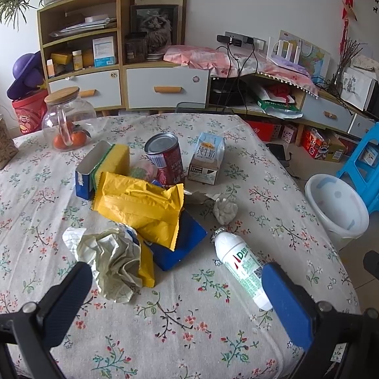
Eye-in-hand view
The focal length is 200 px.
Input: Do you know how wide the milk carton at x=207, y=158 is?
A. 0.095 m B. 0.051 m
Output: B.
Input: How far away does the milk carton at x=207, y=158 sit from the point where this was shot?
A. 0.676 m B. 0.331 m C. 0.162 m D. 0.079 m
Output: B.
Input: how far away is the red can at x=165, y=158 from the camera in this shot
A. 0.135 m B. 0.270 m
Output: B.
